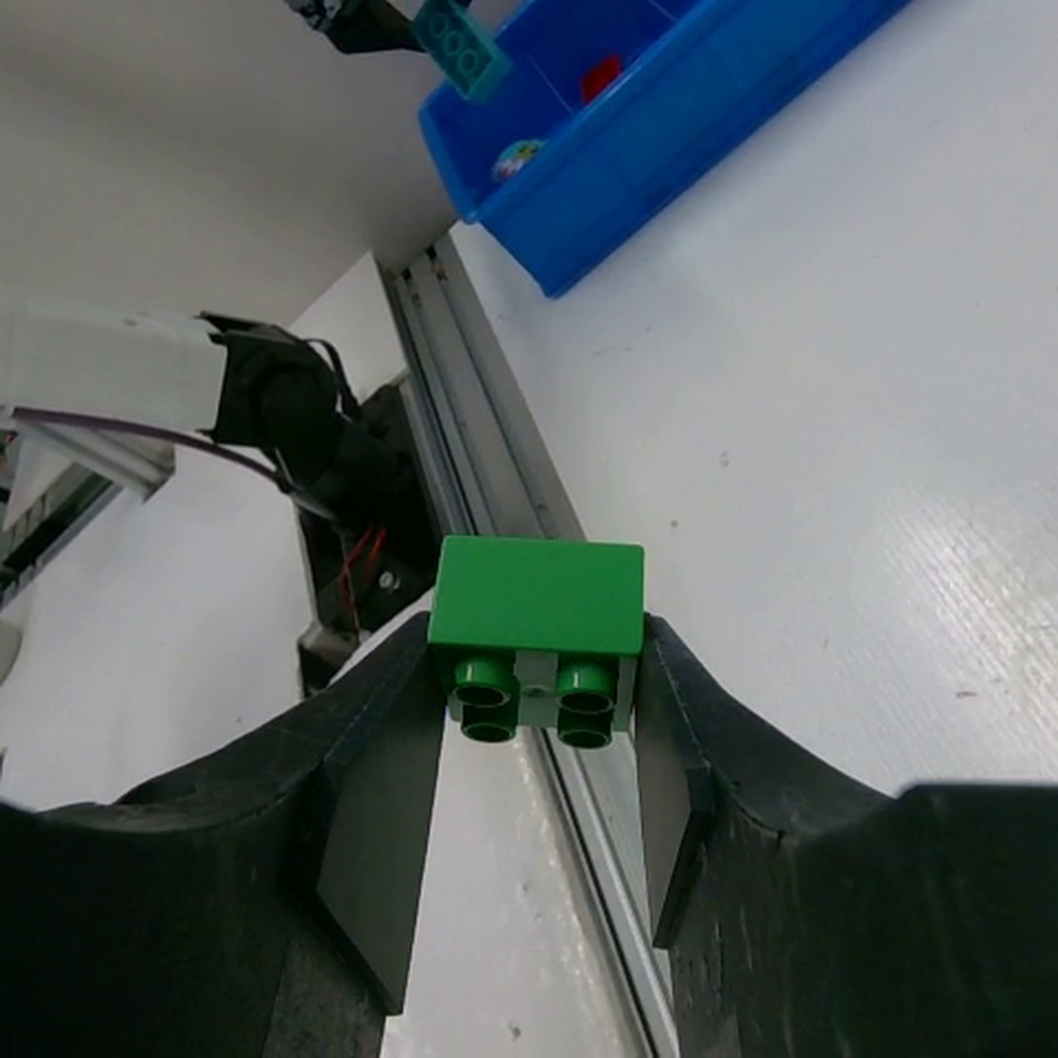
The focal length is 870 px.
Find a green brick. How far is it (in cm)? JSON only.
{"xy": [536, 618], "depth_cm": 12.8}
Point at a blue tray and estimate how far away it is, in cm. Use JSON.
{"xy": [713, 67], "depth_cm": 49.6}
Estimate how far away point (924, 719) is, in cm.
31.5
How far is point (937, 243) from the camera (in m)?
0.412
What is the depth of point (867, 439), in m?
0.385
